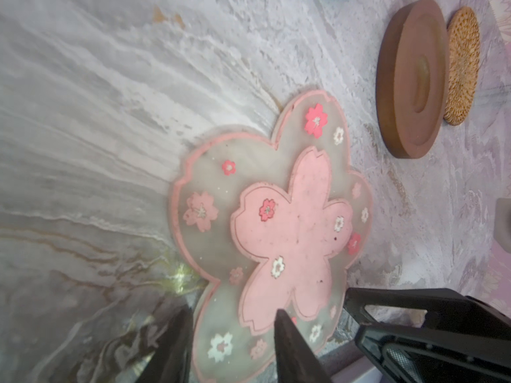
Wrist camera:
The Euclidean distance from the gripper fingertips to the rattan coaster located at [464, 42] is 33.9cm.
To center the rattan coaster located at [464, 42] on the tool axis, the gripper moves 24.2cm right and 11.7cm up.
